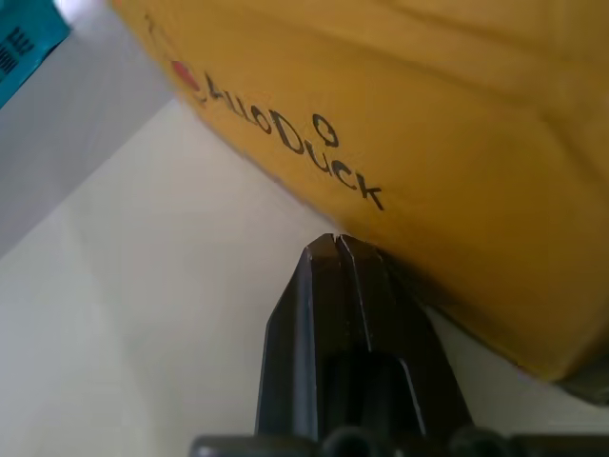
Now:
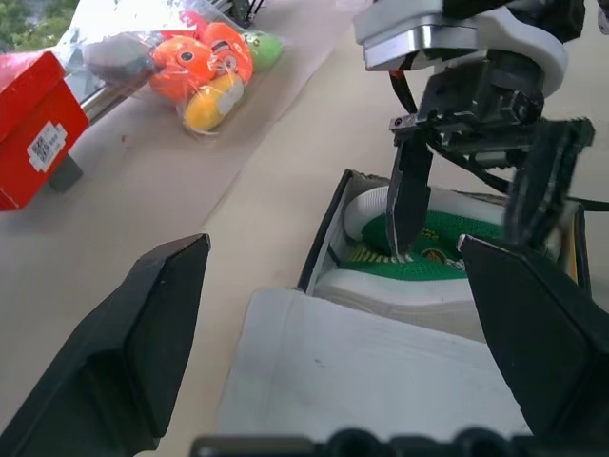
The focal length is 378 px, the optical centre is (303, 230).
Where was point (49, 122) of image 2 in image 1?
out of view
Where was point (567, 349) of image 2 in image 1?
on the gripper
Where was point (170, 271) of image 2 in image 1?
on the gripper
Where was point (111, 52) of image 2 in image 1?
out of view
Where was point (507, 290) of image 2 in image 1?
on the gripper
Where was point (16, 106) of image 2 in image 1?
out of view
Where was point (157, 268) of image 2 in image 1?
on the gripper
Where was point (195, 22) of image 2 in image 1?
out of view
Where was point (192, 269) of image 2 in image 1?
on the gripper
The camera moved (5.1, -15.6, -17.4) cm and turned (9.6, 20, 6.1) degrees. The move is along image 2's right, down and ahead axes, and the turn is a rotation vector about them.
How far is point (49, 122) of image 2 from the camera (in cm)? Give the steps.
Match in image 1: out of view, so can't triangulate
Depth by eye ≈ 36.9 cm
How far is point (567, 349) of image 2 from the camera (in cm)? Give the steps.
Match in image 1: it moves with the camera, so can't triangulate
Depth by eye ≈ 6.3 cm
